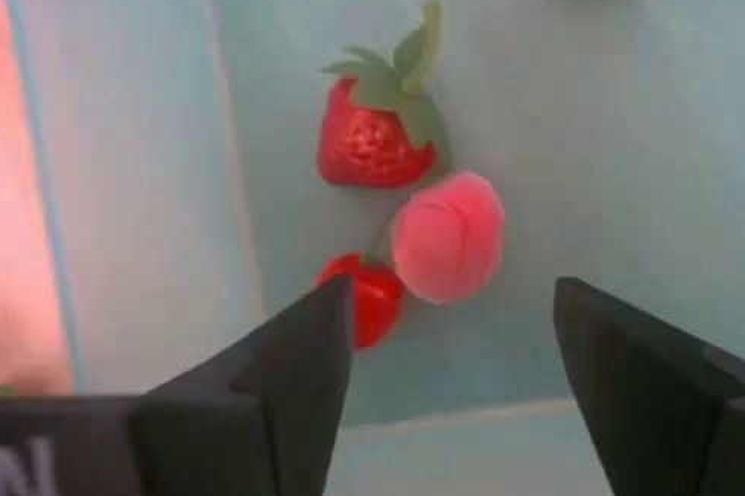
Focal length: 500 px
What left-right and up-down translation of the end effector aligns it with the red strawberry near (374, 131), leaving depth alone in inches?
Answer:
left: 0.7 inches, up: 1.4 inches
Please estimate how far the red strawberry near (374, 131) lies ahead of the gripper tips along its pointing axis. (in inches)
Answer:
approximately 1.0 inches
